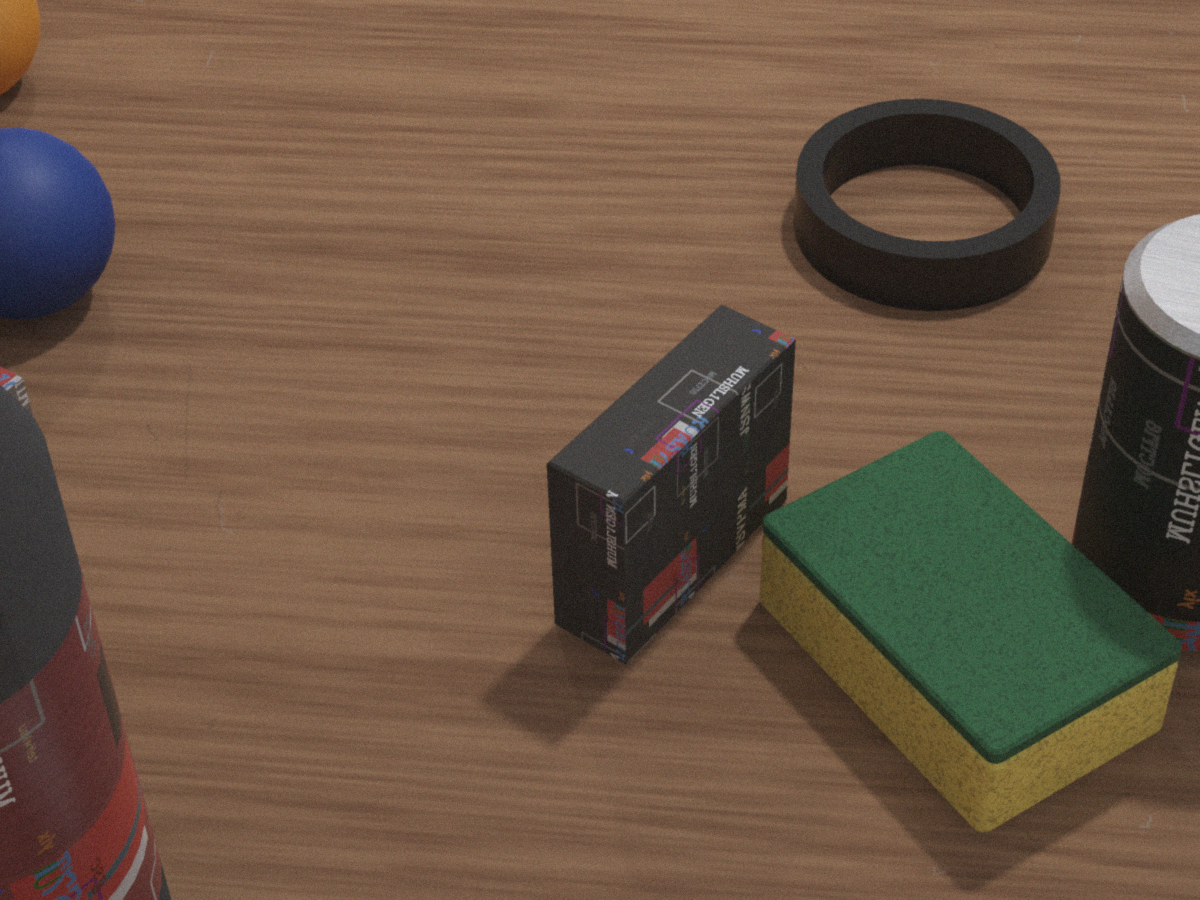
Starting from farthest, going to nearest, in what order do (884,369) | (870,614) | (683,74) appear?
(683,74) → (884,369) → (870,614)

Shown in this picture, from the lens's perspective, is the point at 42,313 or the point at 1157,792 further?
the point at 42,313

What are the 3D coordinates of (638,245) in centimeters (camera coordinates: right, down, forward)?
(1.4, -7.5, 80.2)

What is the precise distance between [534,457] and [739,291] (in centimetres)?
11.0

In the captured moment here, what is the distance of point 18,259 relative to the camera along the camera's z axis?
735mm

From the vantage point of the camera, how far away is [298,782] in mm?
629

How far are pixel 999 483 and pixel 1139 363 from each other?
2.95 inches

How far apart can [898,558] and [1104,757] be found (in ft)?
0.266

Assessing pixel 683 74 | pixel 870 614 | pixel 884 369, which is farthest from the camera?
pixel 683 74

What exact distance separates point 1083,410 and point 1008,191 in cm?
11.7

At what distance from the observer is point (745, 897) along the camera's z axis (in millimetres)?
598

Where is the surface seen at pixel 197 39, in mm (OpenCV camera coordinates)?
(-167, -170, 904)

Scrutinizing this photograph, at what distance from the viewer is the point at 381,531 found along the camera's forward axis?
700 mm

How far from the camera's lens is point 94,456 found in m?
0.728

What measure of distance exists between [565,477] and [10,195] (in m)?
0.238

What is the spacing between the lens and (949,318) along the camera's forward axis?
76.9cm

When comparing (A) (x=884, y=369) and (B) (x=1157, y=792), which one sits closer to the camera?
(B) (x=1157, y=792)

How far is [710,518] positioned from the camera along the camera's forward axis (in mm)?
662

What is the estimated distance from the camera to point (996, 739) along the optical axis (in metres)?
0.588

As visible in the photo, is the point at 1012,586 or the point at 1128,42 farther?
the point at 1128,42

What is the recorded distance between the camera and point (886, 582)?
629mm

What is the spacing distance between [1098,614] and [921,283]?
0.181 meters

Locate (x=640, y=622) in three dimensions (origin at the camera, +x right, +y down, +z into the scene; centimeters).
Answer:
(1.2, 5.2, 65.3)
